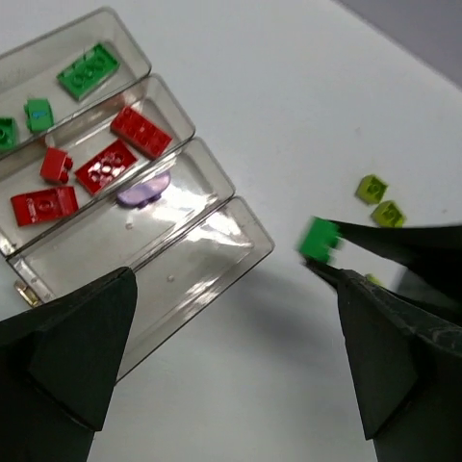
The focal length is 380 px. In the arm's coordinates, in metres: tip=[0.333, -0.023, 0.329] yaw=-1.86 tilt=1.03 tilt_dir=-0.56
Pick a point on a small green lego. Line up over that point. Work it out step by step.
Small green lego: pixel (79, 79)
Going straight down, the gripper lands at: (138, 270)
Offset right in the picture: about -0.071 m
Offset up in the picture: about 0.213 m
Picture right, in the arm's axes = (cos(yaw), sin(yaw)) = (cos(-1.86), sin(-1.86)) = (-0.285, -0.958)
Picture up, in the arm's axes = (-sin(yaw), cos(yaw)) = (0.958, -0.285)
Move = offset right * picture right + offset up * picture up = -0.071 * (-0.285, -0.958) + 0.213 * (0.958, -0.285) = (0.224, 0.007) m
New position = tip + move = (0.333, -0.023) + (0.224, 0.007) = (0.557, -0.016) m
Distance to move = sqrt(0.224^2 + 0.007^2) = 0.224 m
Already lined up (within 0.02 m)? 0.224 >= 0.02, so no
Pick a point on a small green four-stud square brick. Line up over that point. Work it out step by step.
Small green four-stud square brick: pixel (372, 188)
Going straight down, the gripper lands at: (138, 270)
Offset right in the picture: about 0.322 m
Offset up in the picture: about 0.118 m
Picture right, in the arm's axes = (cos(yaw), sin(yaw)) = (cos(-1.86), sin(-1.86)) = (-0.285, -0.958)
Picture up, in the arm's axes = (-sin(yaw), cos(yaw)) = (0.958, -0.285)
Move = offset right * picture right + offset up * picture up = 0.322 * (-0.285, -0.958) + 0.118 * (0.958, -0.285) = (0.021, -0.342) m
New position = tip + move = (0.333, -0.023) + (0.021, -0.342) = (0.354, -0.365) m
Distance to move = sqrt(0.021^2 + (-0.342)^2) = 0.343 m
Already lined up (within 0.02 m)? 0.343 >= 0.02, so no
